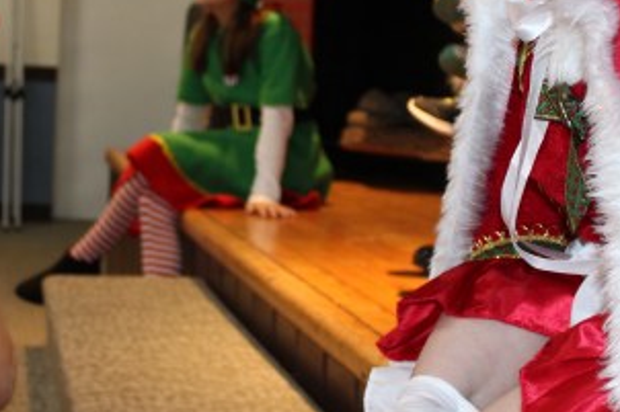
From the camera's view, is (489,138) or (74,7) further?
(74,7)

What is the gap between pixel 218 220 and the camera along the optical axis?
3.41m

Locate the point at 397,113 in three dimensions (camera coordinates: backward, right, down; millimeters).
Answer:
(-4554, 325, -346)

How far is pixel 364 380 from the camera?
204cm

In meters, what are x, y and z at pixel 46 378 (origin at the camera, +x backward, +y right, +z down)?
(-3.32, -0.73, 0.48)

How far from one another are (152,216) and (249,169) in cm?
34

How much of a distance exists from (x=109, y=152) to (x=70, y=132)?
4.65ft

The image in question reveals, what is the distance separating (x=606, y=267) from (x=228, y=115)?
3.04m

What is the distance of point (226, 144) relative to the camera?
3.73 meters

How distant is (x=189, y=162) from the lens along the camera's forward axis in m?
3.66

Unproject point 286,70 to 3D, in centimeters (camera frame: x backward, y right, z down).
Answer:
(-370, -7, -41)

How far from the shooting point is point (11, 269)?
16.4ft

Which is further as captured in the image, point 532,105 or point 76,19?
point 76,19

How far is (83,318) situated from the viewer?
2639 millimetres

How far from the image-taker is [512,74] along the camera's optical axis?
1.24 metres

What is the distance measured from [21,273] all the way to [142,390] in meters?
2.92

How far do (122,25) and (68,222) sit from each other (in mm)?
1076

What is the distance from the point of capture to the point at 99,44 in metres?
6.25

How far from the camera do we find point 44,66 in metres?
6.11

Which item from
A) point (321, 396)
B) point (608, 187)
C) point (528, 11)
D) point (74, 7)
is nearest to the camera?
point (608, 187)

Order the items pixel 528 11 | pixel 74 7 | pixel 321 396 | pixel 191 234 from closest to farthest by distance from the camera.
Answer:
pixel 528 11, pixel 321 396, pixel 191 234, pixel 74 7

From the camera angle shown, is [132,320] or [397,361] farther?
[132,320]

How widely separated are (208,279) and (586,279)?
2.39 metres
